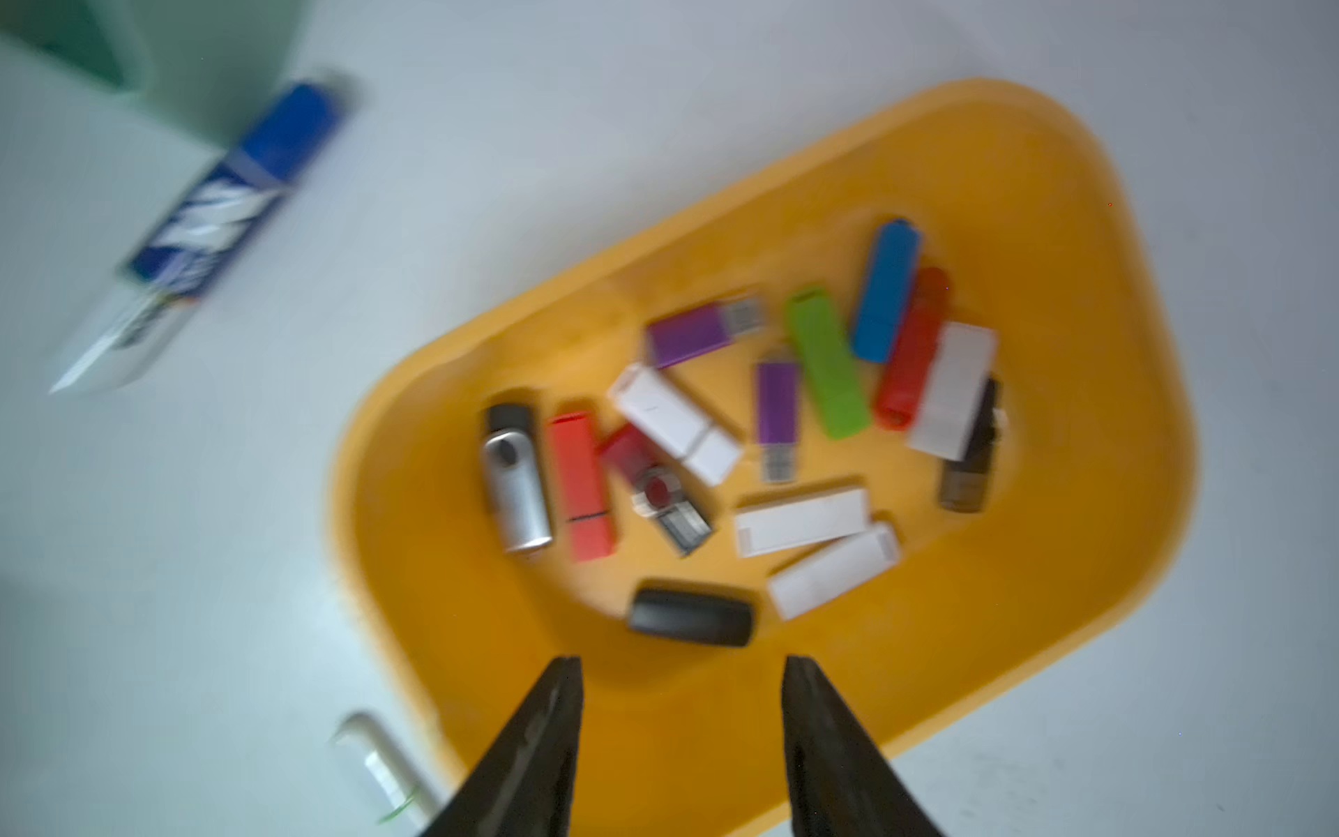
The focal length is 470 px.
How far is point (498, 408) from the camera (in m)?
0.17
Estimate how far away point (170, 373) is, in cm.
17.1
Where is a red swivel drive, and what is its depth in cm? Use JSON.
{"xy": [918, 338], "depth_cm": 18.6}
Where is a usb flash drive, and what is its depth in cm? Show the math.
Position in the image: (704, 329)
Endpoints: (647, 348), (762, 310)
Apparent size = sqrt((762 - 647)**2 + (348 - 310)**2) = 121 px
Actual size ~ 4.6 cm
Depth = focal length * actual size / apparent size = 470 * 4.6 / 121 = 17.9 cm
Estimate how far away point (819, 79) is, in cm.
18.6
